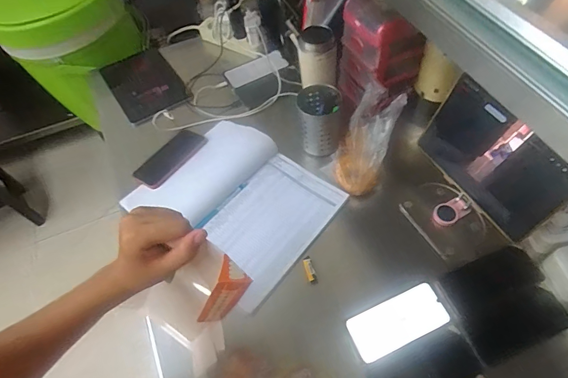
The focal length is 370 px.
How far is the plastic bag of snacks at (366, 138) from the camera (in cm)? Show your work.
Edge pixels: (386, 89), (347, 192)
Actual size ≈ 22.6 cm
Apparent size = √((386 - 347)² + (192 - 89)²) = 110 px
Depth = focal length × actual size / apparent size = 370 × 22.6 / 110 = 76.0 cm
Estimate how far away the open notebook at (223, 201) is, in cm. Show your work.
Edge pixels: (135, 187), (266, 299)
Actual size ≈ 34.3 cm
Apparent size = √((266 - 135)² + (299 - 187)²) = 172 px
Depth = focal length × actual size / apparent size = 370 × 34.3 / 172 = 73.8 cm
